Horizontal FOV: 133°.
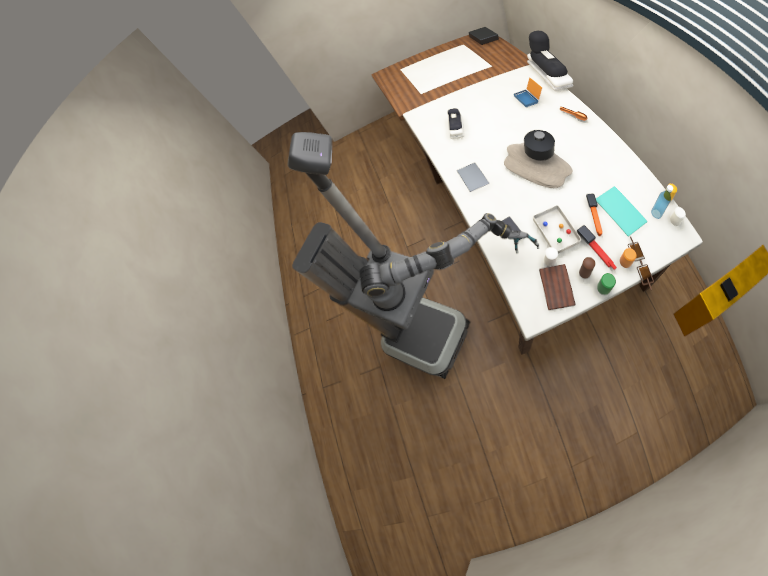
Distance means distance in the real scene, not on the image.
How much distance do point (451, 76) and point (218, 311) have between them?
2.323 metres

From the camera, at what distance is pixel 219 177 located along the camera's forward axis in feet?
8.241

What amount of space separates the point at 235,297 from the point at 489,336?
174.8 centimetres

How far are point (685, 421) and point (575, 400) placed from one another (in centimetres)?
83.5

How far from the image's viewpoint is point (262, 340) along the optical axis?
2.254m

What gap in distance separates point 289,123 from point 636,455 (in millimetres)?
4953

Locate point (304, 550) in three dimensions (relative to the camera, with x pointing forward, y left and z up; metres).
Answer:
(1.530, 0.483, -1.594)

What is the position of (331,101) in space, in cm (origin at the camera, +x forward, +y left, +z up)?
(293.8, 52.7, 187.3)

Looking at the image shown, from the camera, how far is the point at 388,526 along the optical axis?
1.820 metres

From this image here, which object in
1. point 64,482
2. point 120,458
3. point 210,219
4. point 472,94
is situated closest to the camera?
point 64,482

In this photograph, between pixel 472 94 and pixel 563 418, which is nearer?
pixel 563 418

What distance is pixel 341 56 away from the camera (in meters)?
2.531

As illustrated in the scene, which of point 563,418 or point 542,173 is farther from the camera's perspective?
point 563,418

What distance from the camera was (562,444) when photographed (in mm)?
1654

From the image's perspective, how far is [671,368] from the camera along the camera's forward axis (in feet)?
4.985

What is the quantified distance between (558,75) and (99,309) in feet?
9.394

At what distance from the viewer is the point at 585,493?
1475mm

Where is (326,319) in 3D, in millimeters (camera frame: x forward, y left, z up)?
(2579, 454, -249)

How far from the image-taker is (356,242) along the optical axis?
2.749 meters

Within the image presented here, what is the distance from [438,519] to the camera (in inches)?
68.42

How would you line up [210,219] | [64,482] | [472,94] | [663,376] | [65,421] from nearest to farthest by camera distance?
[64,482] < [65,421] < [663,376] < [472,94] < [210,219]

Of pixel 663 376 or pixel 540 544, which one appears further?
pixel 663 376

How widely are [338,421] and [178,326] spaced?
128.4cm
